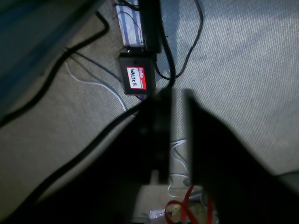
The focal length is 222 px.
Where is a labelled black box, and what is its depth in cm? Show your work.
Pixel: (136, 78)
Endpoints: (136, 53), (138, 95)
Size in pixels = sqrt((138 - 136)**2 + (95 - 53)**2) = 42 px
True size ~ 13.4 cm
Distance = focal length * true size / size in pixels = 222 * 13.4 / 42 = 70.8 cm
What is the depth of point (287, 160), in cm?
119.1
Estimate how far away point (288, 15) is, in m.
0.696
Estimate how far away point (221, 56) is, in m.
0.789
